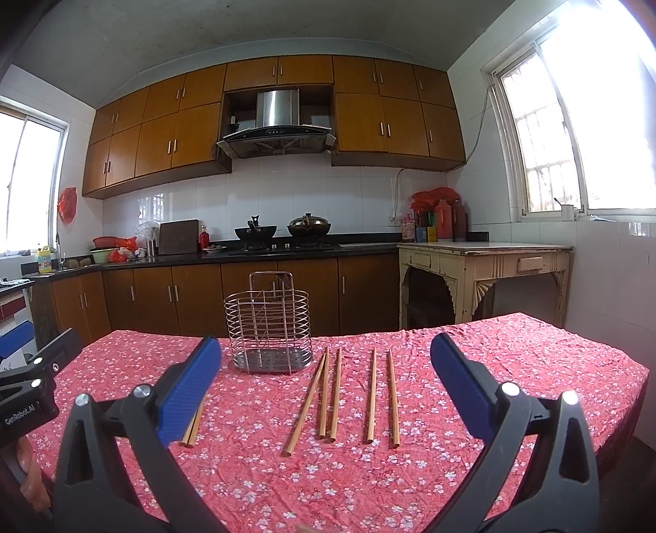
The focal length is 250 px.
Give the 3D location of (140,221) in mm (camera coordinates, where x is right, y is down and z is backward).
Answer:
(-1808, -450, -1928)

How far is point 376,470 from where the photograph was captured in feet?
0.62

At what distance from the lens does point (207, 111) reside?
1.54 m

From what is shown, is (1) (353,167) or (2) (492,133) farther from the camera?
(1) (353,167)

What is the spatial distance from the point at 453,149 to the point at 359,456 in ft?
7.15

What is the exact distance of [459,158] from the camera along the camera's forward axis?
1752mm

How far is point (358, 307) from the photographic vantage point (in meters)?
1.60

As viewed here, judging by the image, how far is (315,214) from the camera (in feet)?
6.77

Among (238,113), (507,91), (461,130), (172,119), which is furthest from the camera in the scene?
(238,113)

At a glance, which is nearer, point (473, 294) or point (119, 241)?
point (473, 294)

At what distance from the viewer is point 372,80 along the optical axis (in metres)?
1.61

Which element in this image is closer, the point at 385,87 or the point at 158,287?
the point at 158,287

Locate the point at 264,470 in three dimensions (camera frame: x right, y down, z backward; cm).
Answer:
(-6.4, 20.6, -18.9)

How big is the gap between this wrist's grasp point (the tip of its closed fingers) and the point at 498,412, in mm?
91

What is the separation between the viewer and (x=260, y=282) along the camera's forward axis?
1535mm

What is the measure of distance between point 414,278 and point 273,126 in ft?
4.60

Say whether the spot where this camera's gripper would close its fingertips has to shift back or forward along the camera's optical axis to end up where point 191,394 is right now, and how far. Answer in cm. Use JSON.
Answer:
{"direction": "back", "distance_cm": 5.2}

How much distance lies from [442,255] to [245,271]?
1.13m

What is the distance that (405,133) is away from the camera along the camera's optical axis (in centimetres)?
169.0

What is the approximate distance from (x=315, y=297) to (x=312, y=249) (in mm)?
311

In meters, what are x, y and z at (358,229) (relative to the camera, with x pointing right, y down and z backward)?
(0.262, -0.319, -2.110)

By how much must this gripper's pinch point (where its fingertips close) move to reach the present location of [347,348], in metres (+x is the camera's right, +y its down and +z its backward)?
(0.041, 0.128, -0.367)

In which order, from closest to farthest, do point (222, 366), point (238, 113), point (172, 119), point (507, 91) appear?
point (222, 366) < point (507, 91) < point (172, 119) < point (238, 113)

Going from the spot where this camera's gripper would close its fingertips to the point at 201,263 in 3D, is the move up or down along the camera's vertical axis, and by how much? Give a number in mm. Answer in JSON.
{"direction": "up", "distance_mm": 63}

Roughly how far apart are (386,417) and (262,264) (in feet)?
4.43

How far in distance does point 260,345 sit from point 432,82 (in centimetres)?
240.7

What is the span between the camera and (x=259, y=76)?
1.54 meters
